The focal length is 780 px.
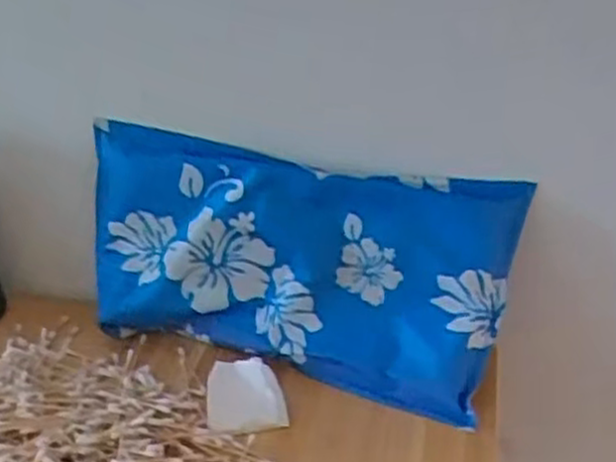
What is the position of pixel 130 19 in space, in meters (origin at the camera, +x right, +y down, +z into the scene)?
(-0.118, -0.141, 0.520)

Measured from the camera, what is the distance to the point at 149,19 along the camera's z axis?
1.669 feet

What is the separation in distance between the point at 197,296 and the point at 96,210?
0.121 meters

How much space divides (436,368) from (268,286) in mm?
155

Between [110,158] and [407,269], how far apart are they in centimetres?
26.9

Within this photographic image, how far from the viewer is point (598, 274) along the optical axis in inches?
26.46

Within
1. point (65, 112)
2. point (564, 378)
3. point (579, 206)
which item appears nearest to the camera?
point (579, 206)

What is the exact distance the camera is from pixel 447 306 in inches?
24.50

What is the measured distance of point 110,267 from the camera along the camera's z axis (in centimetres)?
69.4

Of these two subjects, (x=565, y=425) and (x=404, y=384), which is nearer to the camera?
(x=404, y=384)

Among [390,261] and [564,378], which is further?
[564,378]

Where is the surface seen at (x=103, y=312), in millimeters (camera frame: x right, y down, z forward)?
(-182, 73, 696)

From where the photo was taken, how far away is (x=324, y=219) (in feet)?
2.056

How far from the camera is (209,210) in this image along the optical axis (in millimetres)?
650

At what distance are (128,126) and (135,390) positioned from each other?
0.719 feet

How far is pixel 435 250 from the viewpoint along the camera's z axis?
61.5 cm

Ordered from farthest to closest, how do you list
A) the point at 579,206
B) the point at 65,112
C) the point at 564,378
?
the point at 564,378 → the point at 65,112 → the point at 579,206

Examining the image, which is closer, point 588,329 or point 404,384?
point 404,384

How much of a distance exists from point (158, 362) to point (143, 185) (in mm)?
157

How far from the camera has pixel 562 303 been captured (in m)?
0.702

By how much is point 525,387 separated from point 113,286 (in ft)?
1.320

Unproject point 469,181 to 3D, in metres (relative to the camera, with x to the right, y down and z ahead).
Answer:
(0.123, -0.037, 0.595)

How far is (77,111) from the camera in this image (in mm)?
669
